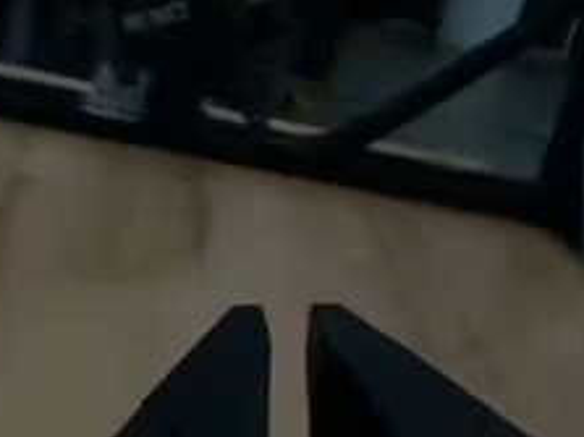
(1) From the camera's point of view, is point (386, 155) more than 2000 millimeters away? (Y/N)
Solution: N
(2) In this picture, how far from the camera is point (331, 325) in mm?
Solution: 100 millimeters
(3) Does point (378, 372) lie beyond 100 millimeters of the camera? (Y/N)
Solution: N
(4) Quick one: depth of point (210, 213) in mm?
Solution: 642 millimeters
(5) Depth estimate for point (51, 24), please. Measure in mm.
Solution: 3075 millimeters
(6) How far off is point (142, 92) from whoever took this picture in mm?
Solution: 799 millimeters
